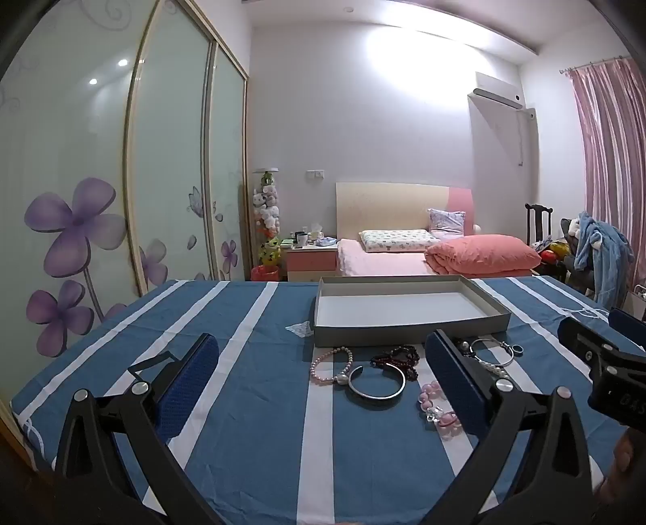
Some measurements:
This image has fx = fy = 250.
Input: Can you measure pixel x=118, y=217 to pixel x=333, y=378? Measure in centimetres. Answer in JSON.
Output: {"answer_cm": 94.5}
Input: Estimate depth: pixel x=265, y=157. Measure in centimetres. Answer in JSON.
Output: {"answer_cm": 226.6}
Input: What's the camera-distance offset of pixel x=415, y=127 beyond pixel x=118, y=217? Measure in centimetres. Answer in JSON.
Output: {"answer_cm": 147.3}
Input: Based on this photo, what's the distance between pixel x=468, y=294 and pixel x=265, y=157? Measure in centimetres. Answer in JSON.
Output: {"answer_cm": 228.4}
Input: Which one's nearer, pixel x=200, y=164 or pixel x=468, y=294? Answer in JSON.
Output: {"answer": "pixel x=468, y=294"}
